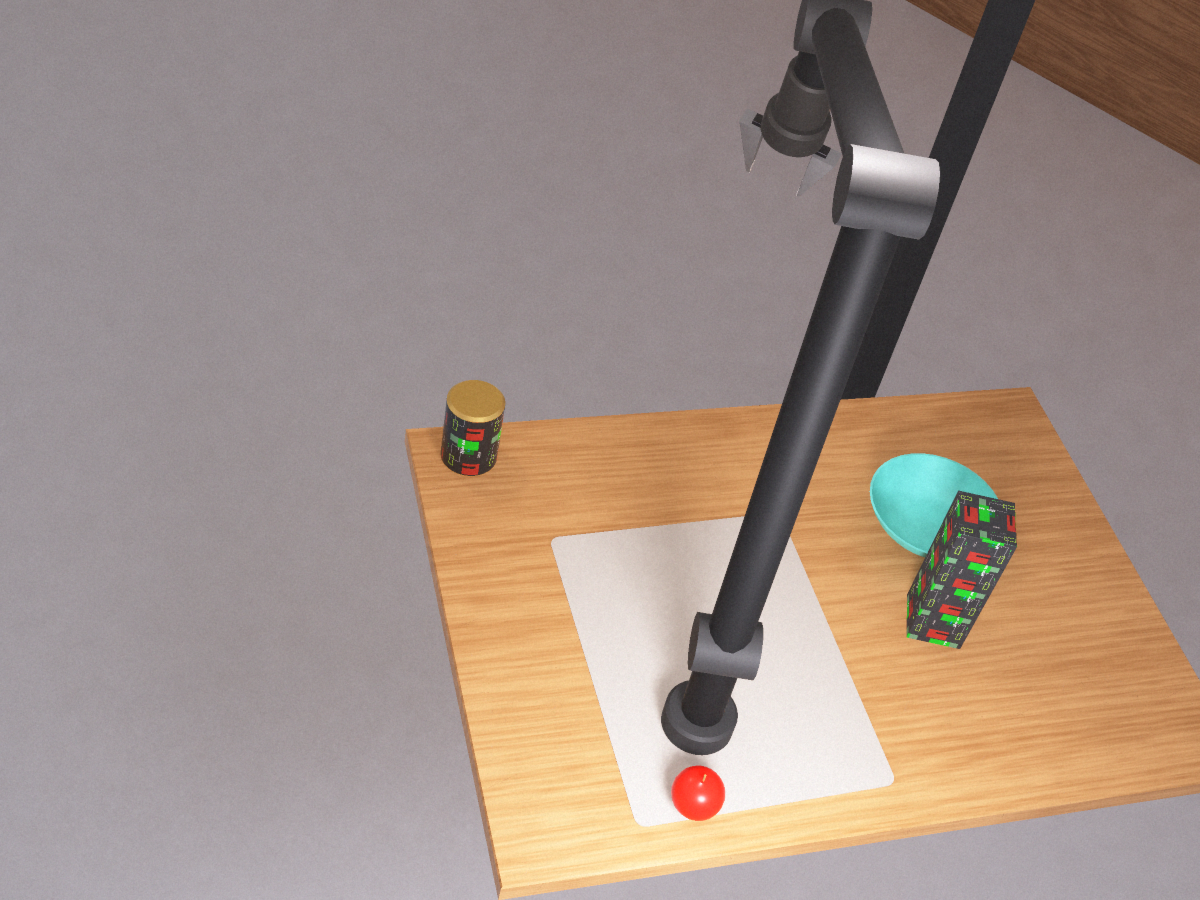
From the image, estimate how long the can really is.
0.13 m

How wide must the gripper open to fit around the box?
0.09 m

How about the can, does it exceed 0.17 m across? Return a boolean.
false

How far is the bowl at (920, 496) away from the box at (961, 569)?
0.28 m

